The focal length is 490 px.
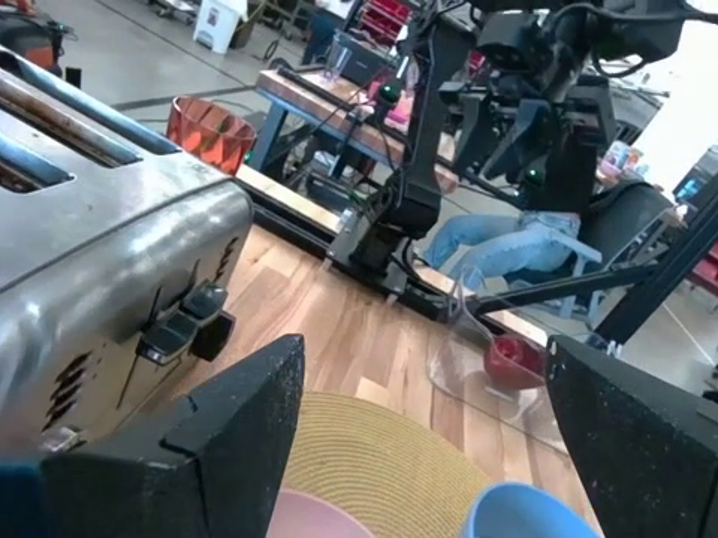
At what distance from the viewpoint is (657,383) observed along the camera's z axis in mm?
78

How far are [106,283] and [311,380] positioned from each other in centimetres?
30.9

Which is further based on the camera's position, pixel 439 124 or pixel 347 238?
pixel 347 238

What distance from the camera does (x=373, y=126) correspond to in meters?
1.86

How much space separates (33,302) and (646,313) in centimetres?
70.9

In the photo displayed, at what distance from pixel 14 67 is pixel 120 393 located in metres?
0.24

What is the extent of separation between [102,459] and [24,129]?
11.49 inches

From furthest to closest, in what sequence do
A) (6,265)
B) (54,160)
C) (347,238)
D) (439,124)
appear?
(347,238), (439,124), (54,160), (6,265)

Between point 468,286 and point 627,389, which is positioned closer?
point 627,389

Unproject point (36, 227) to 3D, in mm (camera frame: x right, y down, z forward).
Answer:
(-137, -17, 213)

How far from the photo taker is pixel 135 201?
0.26m

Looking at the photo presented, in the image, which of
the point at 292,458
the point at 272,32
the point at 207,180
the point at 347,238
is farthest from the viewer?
the point at 272,32

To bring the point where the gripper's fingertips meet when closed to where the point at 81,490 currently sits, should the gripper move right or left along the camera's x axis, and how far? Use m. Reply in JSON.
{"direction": "left", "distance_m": 0.039}

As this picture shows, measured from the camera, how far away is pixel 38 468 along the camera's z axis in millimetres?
36

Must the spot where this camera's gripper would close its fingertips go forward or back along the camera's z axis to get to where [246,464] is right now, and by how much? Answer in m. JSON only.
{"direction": "back", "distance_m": 0.034}

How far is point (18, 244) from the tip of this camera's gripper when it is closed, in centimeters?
18.1

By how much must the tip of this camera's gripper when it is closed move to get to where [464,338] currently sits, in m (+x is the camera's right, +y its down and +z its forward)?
(0.116, 0.067, 0.493)

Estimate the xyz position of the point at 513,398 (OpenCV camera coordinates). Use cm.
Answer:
(20.4, 17.0, 62.4)

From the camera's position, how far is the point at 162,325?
0.886ft

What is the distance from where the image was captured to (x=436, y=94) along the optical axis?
673 millimetres

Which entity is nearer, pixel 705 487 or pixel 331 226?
pixel 705 487

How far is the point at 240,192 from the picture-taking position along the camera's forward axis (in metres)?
0.36

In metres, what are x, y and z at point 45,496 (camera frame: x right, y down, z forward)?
(-0.023, 0.017, 0.037)

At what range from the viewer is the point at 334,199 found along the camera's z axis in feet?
9.02

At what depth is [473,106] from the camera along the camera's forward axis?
0.48 meters

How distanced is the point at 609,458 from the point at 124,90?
4.11 meters

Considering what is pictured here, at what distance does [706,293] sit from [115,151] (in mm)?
6532
